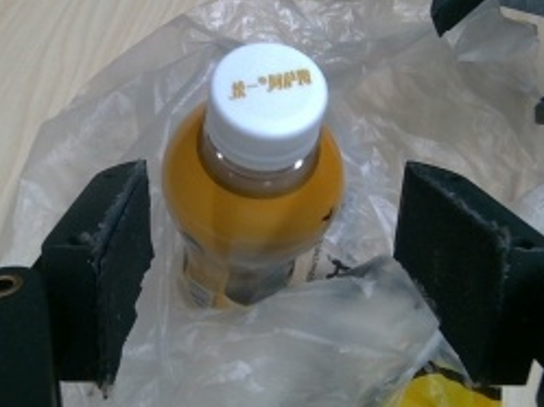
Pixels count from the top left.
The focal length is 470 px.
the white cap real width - 0.027 m
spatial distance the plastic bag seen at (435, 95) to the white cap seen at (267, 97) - 0.241 m
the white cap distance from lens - 0.114 m
